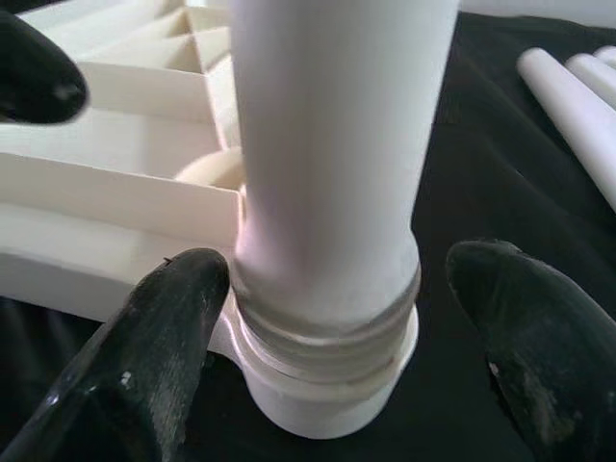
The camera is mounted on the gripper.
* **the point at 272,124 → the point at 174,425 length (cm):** 5.3
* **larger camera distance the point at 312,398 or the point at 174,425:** point at 312,398
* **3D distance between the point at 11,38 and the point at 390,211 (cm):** 9.6
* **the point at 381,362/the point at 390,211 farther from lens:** point at 381,362
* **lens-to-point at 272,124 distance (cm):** 6.1
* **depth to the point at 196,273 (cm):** 7.8
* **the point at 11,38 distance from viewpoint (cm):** 9.1
